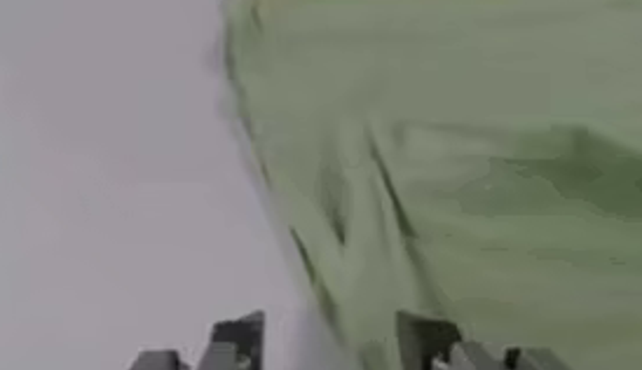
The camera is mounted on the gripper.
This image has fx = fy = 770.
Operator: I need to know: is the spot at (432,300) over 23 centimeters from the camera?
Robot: yes
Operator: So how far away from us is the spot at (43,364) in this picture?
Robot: about 27.3 centimeters
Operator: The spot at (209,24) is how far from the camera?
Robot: about 44.8 centimeters
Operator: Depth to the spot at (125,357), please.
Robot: about 27.7 centimeters
